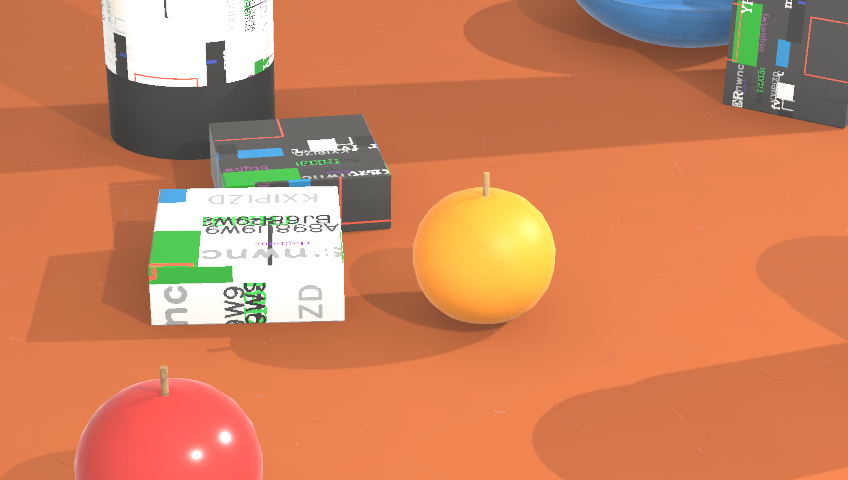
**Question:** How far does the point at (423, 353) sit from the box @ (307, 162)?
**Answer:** 14.5 cm

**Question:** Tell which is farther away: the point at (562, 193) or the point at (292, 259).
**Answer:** the point at (562, 193)

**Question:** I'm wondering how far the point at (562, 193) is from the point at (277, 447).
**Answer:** 26.6 cm

